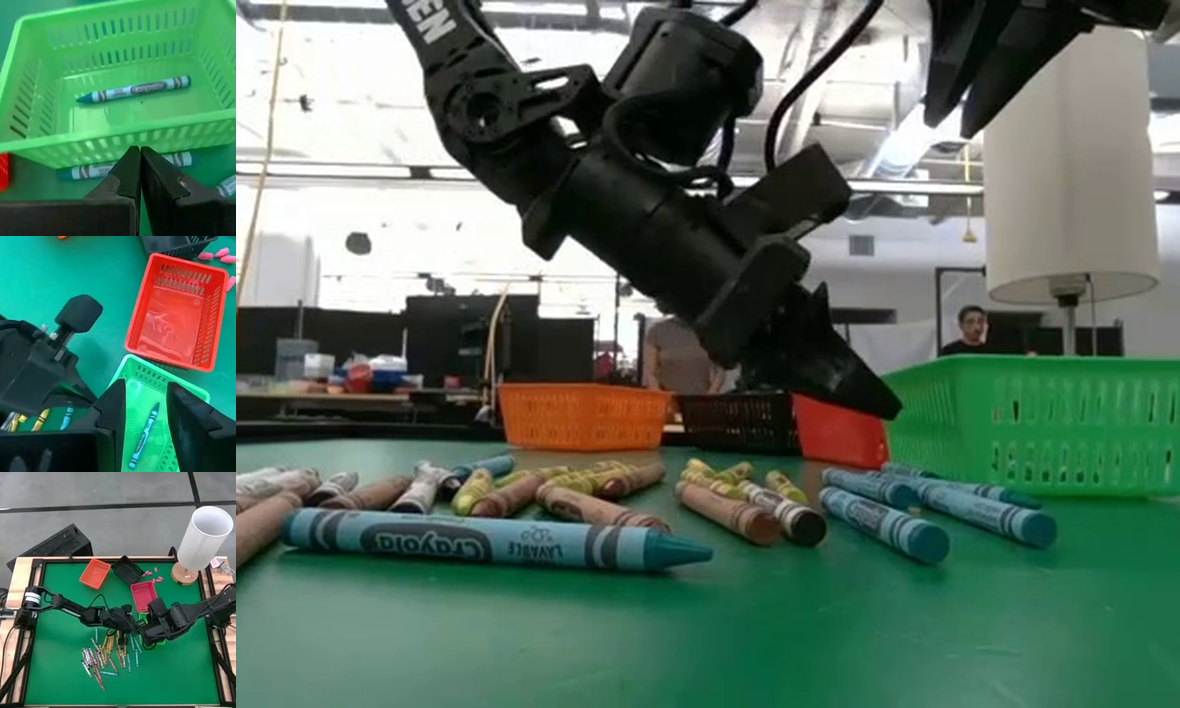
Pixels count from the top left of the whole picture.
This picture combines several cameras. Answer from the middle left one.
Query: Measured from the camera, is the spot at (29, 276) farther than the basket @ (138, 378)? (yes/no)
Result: Yes.
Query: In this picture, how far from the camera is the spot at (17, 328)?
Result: Around 16.8 cm.
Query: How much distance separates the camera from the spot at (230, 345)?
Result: Around 31.9 cm.
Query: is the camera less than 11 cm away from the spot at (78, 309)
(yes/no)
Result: No.
